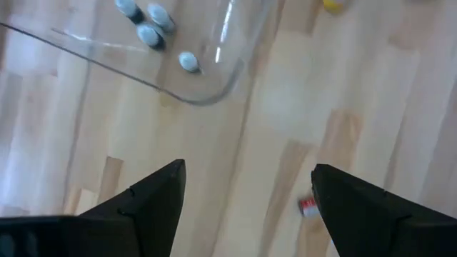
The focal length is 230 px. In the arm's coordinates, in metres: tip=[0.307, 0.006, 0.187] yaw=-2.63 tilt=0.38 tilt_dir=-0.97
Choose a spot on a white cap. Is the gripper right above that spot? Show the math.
White cap: at (188, 59)
Going straight down, the gripper lands at: (244, 151)
Offset right in the picture ≈ -0.061 m
Offset up in the picture ≈ 0.101 m
Picture right, in the arm's axes = (cos(yaw), sin(yaw)) = (cos(-2.63), sin(-2.63)) = (-0.872, -0.490)
Picture up, in the arm's axes = (-sin(yaw), cos(yaw)) = (0.490, -0.872)
Move = offset right * picture right + offset up * picture up = -0.061 * (-0.872, -0.490) + 0.101 * (0.490, -0.872) = (0.103, -0.058) m
Goal = tip + move = (0.307, 0.006) + (0.103, -0.058) = (0.410, -0.052) m
Length of the move = sqrt(0.103^2 + (-0.058)^2) = 0.118 m
Lined up (within 0.02 m)? 0.118 >= 0.02, so no
